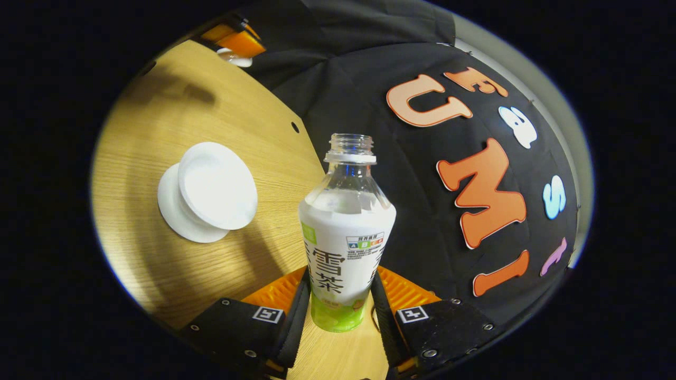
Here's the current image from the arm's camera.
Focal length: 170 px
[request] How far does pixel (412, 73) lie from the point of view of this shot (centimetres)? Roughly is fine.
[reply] 56 centimetres.
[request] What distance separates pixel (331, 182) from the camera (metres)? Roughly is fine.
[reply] 0.09 metres.
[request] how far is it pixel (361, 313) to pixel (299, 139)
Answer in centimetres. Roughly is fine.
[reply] 67 centimetres.
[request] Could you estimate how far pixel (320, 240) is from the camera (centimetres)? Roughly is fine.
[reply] 8 centimetres.
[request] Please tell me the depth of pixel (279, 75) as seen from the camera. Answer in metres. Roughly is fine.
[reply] 0.61 metres.
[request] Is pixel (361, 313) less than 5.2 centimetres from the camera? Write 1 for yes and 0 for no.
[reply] 0
